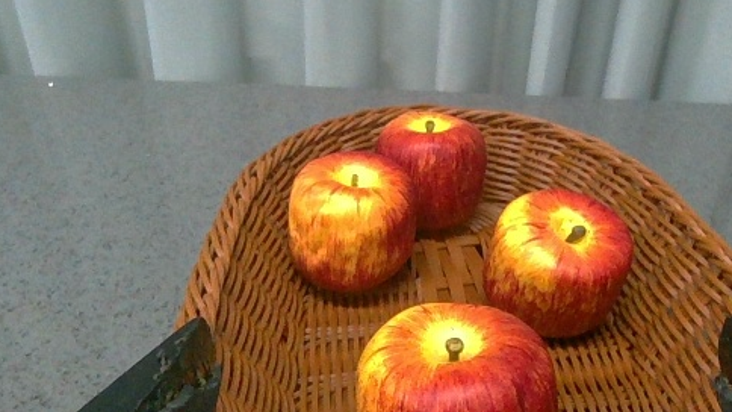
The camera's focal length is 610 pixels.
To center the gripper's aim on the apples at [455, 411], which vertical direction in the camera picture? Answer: Down
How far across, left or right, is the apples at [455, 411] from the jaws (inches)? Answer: 0.3 inches to the right
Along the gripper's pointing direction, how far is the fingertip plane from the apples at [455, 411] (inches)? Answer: About 2.1 inches
